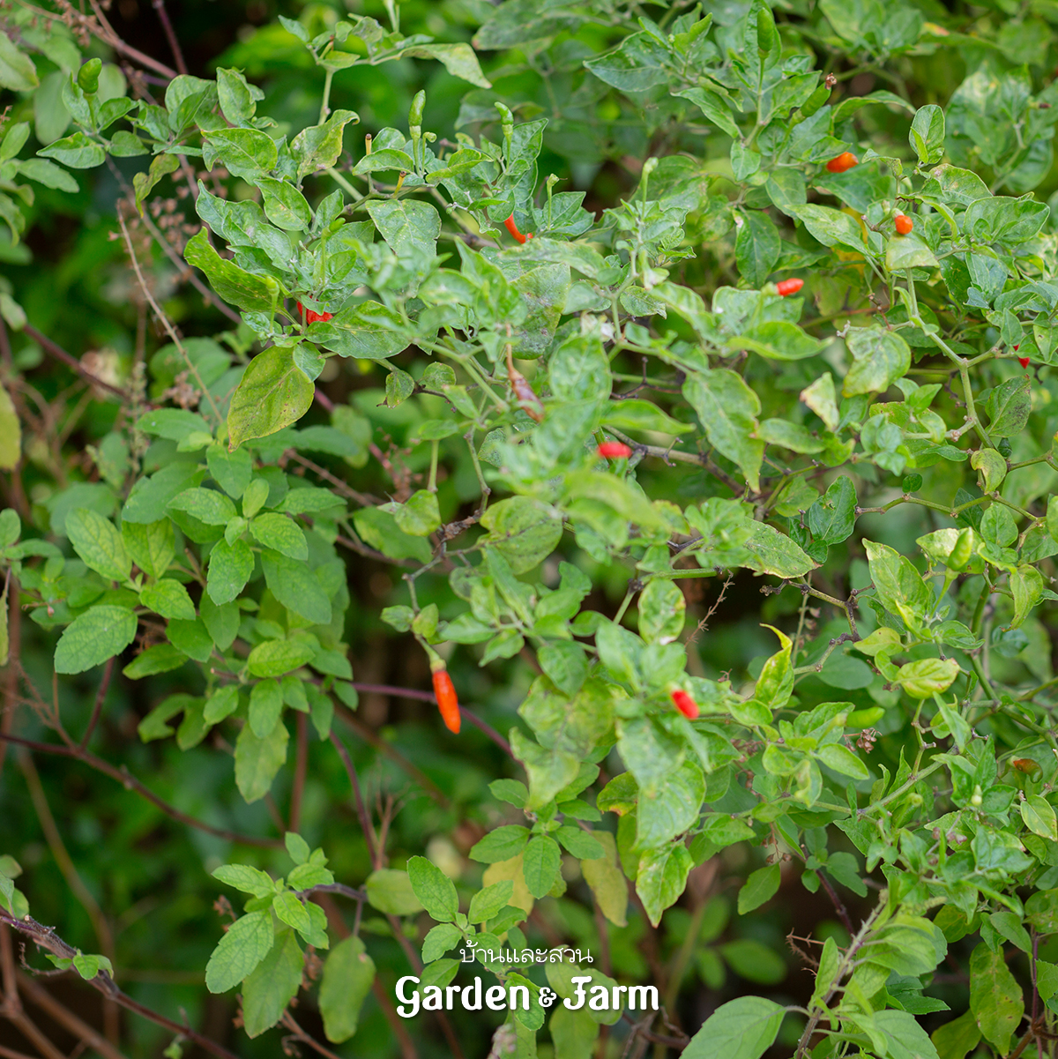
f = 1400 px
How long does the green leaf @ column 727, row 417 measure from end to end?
4.1cm end to end.
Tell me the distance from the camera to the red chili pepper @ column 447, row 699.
The camera is 50.0cm from the red chili pepper @ column 447, row 699.
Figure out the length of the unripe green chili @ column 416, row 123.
2.7cm or so.
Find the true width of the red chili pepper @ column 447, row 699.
Somewhere near 0.7cm.
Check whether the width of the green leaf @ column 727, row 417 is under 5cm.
yep
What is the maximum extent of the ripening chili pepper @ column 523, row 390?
Looks like 2.6cm.
